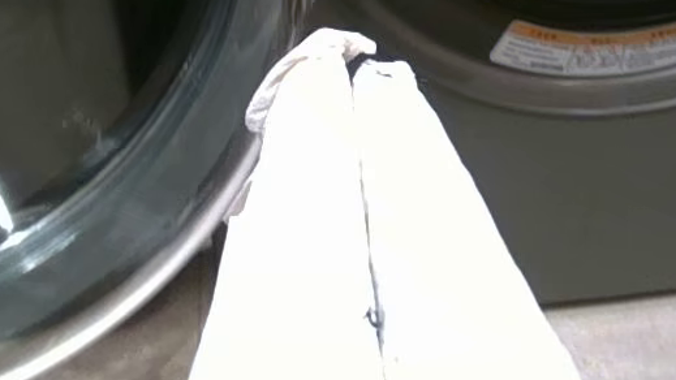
Say the depth of the point at (664, 299). Answer in centimeters. No need to be exact. Answer in a sentence.
Answer: From the viewpoint of this photo, the point at (664, 299) is 95 cm away.
How far back from the lens is the point at (658, 303)? Answer in centimeters. No need to be exact. Answer in a sentence.
Answer: The distance between the camera and the point at (658, 303) comes out to 95 cm.
distance from the point at (664, 299) to the point at (542, 176)? Answer in centimeters. No need to be exact. Answer in a sentence.
Answer: The distance of the point at (664, 299) from the point at (542, 176) is about 28 cm.
Find the distance between the point at (599, 376) and the camera. Answer in centimeters. No need to be exact. Answer in a sentence.
Answer: The camera depth at the point at (599, 376) is 89 cm.
Give the 3D distance separating the point at (119, 344) and the point at (614, 271). Answer in centimeters. No need to be exact. Answer in a sentence.
Answer: The distance from the point at (119, 344) to the point at (614, 271) is 52 cm.
Give the depth of the point at (542, 176) relative to the camera. Answer in centimeters. No need to be exact. Answer in a sentence.
Answer: The distance from the camera to the point at (542, 176) is 77 cm.
